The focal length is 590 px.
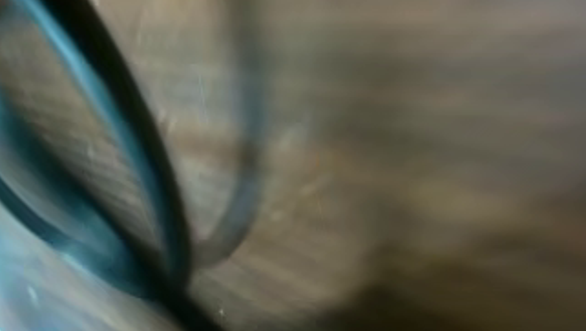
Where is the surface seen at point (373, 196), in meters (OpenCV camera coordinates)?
(0.008, 0.003, 0.064)

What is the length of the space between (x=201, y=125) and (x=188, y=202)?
0.019 m

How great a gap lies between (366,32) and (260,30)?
0.045 feet

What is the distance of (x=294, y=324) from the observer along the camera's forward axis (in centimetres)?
9.0

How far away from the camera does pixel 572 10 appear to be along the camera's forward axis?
42mm

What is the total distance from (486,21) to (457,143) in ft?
0.036

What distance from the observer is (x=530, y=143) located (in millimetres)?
49

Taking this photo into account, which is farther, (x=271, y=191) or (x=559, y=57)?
(x=271, y=191)

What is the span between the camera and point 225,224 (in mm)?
91

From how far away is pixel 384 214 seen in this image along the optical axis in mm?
64

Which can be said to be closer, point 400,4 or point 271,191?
point 400,4

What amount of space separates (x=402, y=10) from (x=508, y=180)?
0.053 feet

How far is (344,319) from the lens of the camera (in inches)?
3.15

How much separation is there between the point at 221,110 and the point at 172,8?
1.4cm

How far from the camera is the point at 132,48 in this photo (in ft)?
0.276

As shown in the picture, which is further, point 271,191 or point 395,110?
point 271,191

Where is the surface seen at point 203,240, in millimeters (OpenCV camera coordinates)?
(-15, 13, 99)

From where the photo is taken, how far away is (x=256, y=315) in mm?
99

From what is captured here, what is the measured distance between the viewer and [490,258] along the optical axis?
0.057m

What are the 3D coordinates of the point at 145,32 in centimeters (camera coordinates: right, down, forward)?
(-2.0, -1.8, 7.9)
